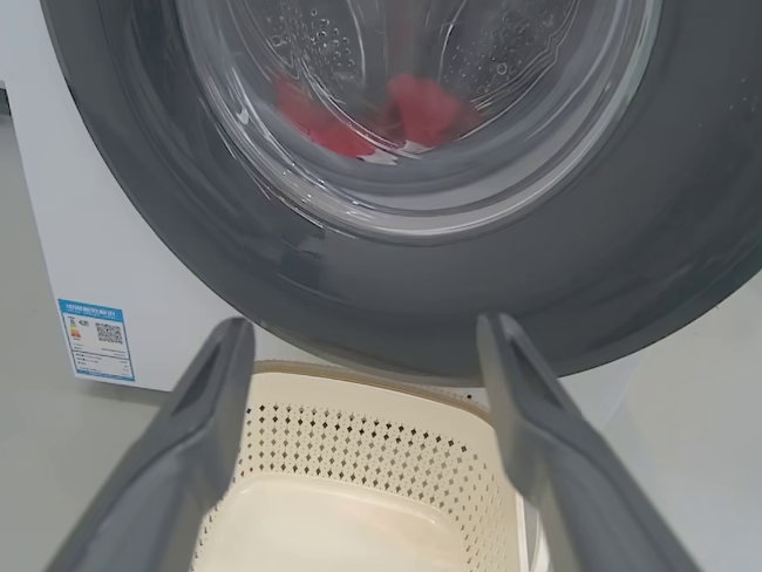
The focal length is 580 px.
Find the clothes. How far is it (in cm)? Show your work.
Pixel: (427, 109)
Endpoints: (388, 86), (457, 136)
Apparent span = √((457 - 388)² + (136 - 86)²) = 85 px
True span ≈ 7.3 cm
Distance from the camera = focal length × true span / apparent span = 580 × 7.3 / 85 = 49.8 cm
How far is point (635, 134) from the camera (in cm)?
38.2
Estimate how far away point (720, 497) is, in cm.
68.6
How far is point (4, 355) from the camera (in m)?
0.588
